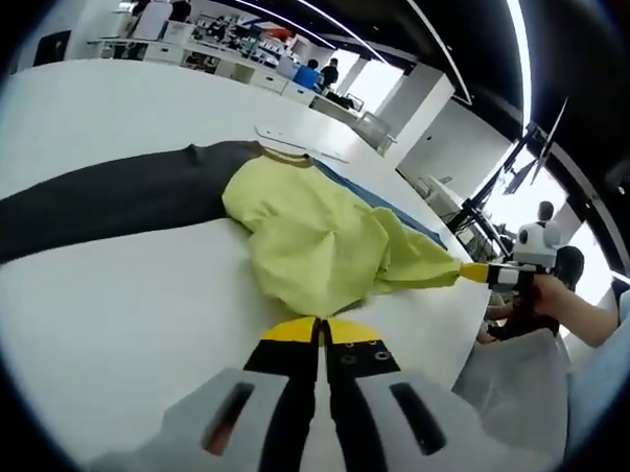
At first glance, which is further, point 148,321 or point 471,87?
point 471,87

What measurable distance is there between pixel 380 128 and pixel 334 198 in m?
2.80

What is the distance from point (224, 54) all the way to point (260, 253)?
9.061ft

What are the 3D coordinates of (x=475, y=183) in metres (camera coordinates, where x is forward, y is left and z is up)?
(3.689, -3.443, 1.084)

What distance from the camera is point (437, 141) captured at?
417.6 cm

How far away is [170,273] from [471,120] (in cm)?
561.5

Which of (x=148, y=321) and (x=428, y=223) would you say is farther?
(x=428, y=223)

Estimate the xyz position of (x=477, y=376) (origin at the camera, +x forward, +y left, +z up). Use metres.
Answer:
(0.218, -0.251, -0.225)

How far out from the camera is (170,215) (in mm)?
186

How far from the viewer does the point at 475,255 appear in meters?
1.79

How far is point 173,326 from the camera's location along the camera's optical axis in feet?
0.41

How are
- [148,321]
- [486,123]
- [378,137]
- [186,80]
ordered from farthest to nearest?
[486,123]
[378,137]
[186,80]
[148,321]

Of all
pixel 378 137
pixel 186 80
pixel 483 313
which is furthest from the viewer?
pixel 378 137

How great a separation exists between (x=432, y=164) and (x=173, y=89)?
513.6cm

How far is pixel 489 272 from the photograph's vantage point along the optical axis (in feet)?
0.80

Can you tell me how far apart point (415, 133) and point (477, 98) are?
174.8 cm

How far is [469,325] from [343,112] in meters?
2.92

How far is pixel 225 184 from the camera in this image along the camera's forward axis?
0.852 feet

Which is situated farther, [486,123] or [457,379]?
[486,123]

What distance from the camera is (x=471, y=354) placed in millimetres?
278

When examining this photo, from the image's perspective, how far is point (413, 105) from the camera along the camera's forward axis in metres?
3.44

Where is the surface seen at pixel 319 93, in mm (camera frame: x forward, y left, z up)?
(2289, -45, 1739)

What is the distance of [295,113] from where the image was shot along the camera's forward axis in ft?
2.50
